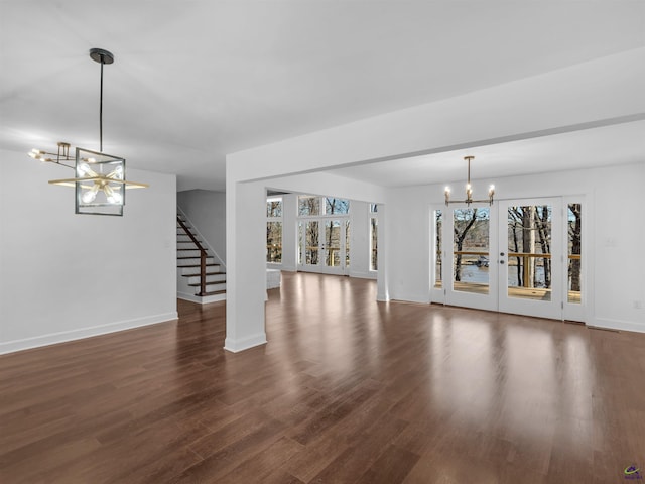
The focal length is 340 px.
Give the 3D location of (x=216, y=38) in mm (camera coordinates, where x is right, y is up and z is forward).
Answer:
(-561, 1072, 1783)

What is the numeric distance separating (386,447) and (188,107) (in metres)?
2.97

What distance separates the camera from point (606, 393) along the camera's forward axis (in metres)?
3.12

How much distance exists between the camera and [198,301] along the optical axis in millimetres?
7379

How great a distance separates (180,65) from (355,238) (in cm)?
985

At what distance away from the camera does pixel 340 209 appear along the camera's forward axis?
1239cm

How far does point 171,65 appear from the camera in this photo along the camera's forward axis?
205 centimetres

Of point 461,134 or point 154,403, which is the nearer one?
point 461,134

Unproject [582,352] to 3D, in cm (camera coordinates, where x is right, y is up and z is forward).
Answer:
(323, -137, 421)

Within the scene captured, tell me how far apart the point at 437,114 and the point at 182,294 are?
706 centimetres

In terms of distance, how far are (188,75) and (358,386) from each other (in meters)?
2.99

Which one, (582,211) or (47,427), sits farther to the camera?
(582,211)

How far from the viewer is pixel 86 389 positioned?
3240mm

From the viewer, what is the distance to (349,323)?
5660mm

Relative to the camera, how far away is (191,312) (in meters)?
6.52

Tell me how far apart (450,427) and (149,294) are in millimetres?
4968

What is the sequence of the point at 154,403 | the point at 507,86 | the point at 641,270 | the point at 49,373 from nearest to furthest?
the point at 507,86
the point at 154,403
the point at 49,373
the point at 641,270

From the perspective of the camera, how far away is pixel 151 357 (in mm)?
4102

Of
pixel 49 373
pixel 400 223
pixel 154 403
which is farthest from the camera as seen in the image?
pixel 400 223

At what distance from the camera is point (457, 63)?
1995 millimetres

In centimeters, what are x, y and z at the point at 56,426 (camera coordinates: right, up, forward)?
(-206, -143, 262)

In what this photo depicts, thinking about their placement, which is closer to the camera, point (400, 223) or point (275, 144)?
point (275, 144)

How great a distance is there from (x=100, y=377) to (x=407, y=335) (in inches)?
151
